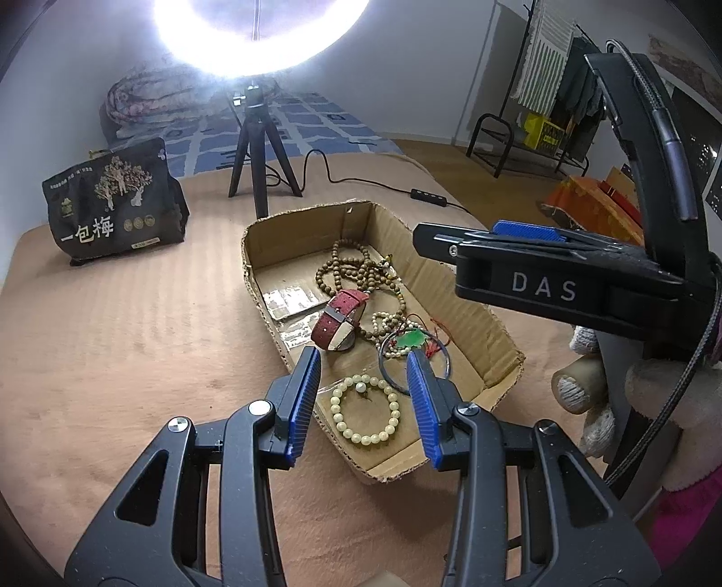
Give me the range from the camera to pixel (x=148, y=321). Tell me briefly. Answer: The z-distance from the camera to pixel (x=148, y=321) is 23.5 centimeters.
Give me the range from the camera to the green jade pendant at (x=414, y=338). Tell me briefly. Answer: The z-distance from the camera to the green jade pendant at (x=414, y=338) is 26.1 centimeters.
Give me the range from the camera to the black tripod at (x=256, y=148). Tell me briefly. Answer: The z-distance from the camera to the black tripod at (x=256, y=148) is 31.0 centimeters.
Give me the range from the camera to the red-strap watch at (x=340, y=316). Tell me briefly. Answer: The z-distance from the camera to the red-strap watch at (x=340, y=316) is 21.5 centimeters.
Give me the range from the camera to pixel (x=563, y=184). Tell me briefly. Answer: The z-distance from the camera to pixel (x=563, y=184) is 119.6 centimeters.
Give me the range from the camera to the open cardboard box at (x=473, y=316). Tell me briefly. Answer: The z-distance from the camera to the open cardboard box at (x=473, y=316) is 25.1 centimeters.
